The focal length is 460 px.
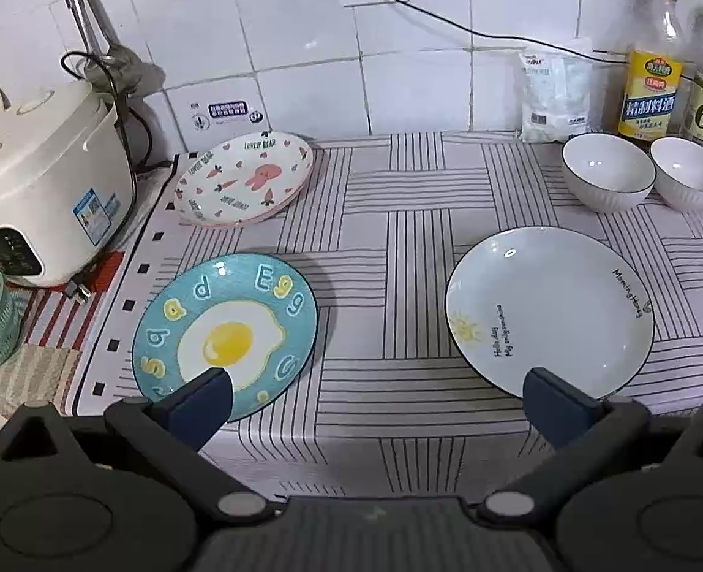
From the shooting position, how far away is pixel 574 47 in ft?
1.605

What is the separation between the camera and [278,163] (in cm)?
62.7

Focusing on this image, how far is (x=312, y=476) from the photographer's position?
44.5 cm

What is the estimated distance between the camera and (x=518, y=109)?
23.61 inches

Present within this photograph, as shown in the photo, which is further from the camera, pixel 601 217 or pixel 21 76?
pixel 21 76

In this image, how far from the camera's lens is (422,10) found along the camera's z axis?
1.641 feet

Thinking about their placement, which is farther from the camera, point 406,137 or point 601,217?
point 406,137

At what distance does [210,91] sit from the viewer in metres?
0.612

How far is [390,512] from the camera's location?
60 millimetres

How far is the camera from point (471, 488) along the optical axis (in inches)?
17.49

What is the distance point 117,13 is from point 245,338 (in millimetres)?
496

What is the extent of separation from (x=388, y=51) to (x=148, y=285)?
43.1 centimetres

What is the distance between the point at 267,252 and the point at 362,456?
0.259 meters

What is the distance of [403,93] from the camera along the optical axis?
601 mm

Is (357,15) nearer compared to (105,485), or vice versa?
(105,485)

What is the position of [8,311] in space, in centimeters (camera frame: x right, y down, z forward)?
(-45.0, 3.9, 47.5)

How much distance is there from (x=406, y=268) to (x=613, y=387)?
0.243 meters

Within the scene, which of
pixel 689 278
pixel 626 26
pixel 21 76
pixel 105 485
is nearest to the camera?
pixel 105 485

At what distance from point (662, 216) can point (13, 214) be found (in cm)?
79.2

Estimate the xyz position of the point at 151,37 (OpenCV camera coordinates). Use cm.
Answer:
(-29.1, -34.9, 54.0)

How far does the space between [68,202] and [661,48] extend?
768 millimetres

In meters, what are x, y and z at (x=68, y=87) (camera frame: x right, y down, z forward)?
(-0.401, -0.270, 0.507)

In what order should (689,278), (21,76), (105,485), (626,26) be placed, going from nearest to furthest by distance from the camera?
(105,485) → (689,278) → (626,26) → (21,76)
